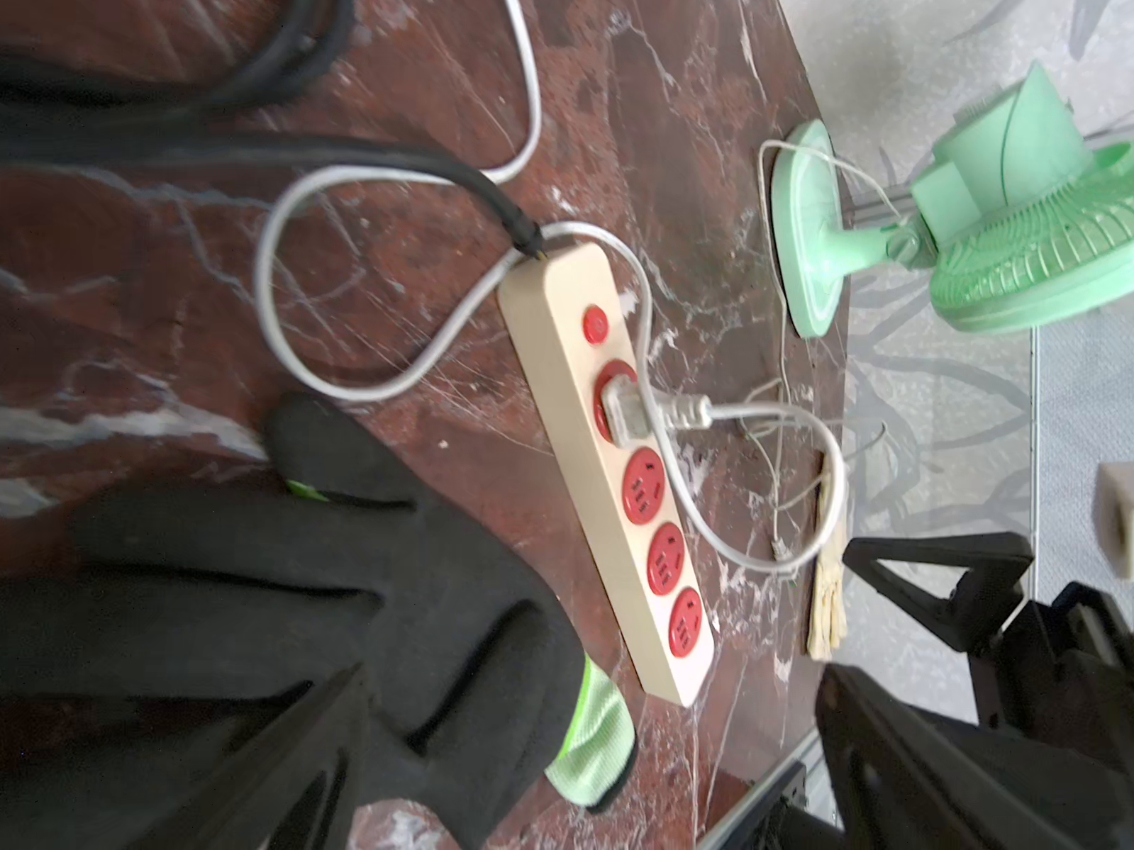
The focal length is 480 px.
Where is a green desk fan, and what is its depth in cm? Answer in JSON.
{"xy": [1049, 225], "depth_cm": 38.2}
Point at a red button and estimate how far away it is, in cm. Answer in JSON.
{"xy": [595, 320], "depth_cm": 20.7}
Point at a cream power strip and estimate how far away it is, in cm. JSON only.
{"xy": [557, 295], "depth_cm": 19.1}
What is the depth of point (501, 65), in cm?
20.4
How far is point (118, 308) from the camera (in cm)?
11.4
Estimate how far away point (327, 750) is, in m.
0.08
